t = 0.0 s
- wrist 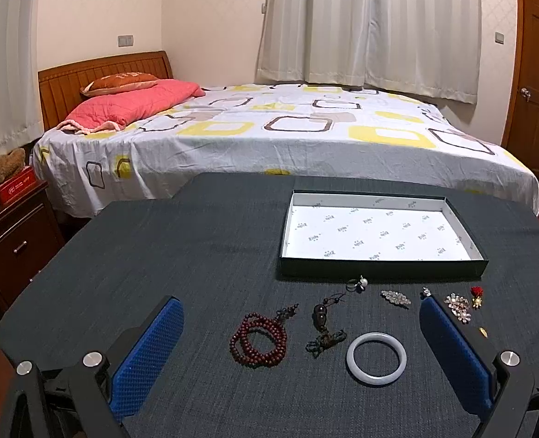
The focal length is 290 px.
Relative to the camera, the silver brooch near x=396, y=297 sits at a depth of 347 millimeters.
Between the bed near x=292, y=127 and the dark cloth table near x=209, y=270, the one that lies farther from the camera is the bed.
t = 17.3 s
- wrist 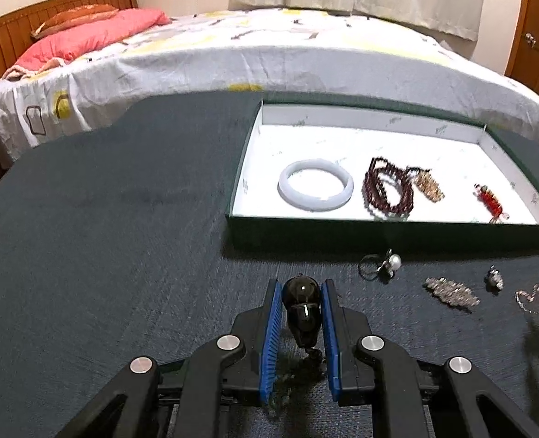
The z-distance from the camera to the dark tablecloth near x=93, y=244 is 219 millimeters.
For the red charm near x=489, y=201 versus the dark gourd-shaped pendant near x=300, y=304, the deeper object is the red charm.
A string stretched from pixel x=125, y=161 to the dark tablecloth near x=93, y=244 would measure 130 millimeters.
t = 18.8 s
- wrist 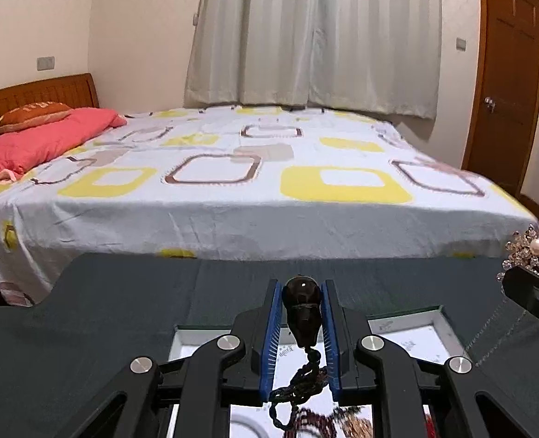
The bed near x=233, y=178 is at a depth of 616 millimeters.
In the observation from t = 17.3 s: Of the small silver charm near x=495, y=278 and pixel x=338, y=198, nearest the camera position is the small silver charm near x=495, y=278.
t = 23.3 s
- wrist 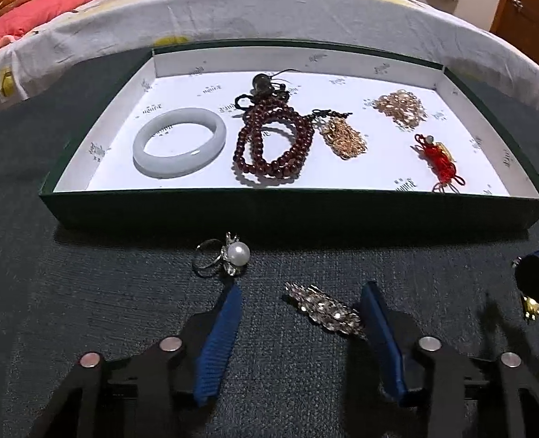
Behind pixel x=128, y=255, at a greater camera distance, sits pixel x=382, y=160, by 46 millimeters.
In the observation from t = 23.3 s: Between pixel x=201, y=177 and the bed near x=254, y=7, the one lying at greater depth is the bed near x=254, y=7.
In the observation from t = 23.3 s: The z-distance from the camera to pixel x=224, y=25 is 409 millimeters.
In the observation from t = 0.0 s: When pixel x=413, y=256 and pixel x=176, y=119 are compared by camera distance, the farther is pixel x=176, y=119.
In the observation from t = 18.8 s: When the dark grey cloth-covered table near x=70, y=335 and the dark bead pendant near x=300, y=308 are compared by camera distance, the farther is the dark grey cloth-covered table.
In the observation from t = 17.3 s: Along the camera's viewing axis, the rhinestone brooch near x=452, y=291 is 168 millimeters out.
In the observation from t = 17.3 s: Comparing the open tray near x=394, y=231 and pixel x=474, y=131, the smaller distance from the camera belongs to the open tray near x=394, y=231.
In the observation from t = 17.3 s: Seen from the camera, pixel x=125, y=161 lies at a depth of 311 millimeters.
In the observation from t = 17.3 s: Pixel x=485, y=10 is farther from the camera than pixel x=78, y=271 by 933 millimeters.
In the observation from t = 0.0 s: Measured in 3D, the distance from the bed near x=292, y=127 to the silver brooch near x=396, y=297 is 684 millimeters.
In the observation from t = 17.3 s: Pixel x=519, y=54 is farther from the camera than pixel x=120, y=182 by 966 millimeters.
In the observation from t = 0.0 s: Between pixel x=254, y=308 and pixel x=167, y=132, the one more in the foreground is pixel x=254, y=308.
